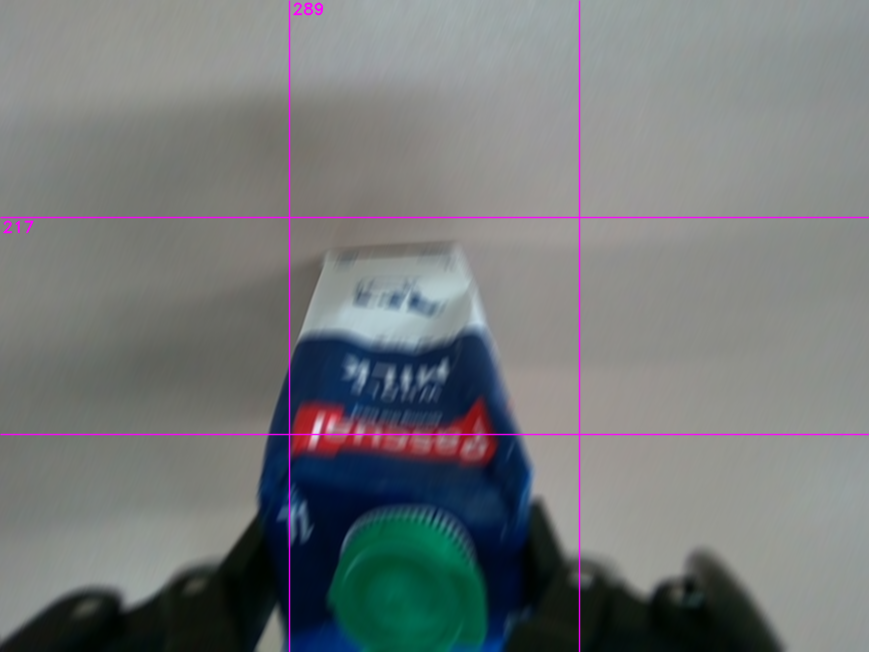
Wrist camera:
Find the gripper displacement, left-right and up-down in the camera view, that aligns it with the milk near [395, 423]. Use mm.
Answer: 1mm left and 34mm up.
